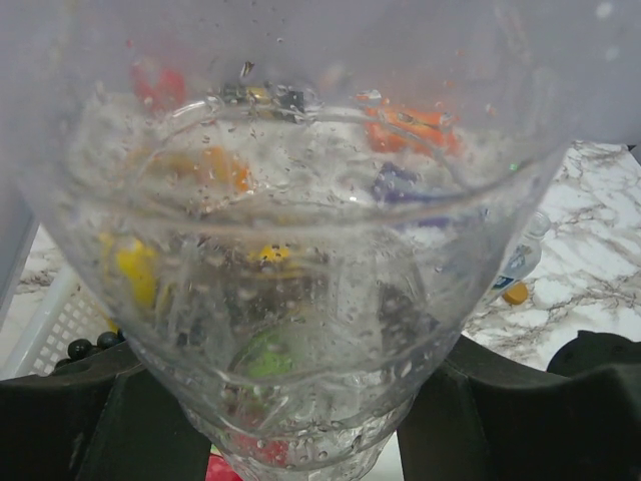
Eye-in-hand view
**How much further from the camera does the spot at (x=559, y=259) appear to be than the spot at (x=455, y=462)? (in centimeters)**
56

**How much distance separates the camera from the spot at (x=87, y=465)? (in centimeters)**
6

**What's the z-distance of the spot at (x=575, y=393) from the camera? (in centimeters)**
4

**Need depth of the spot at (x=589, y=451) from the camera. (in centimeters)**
4

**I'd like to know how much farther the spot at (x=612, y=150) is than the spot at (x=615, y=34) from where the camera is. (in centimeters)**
20

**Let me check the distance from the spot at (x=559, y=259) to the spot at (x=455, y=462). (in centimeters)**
67

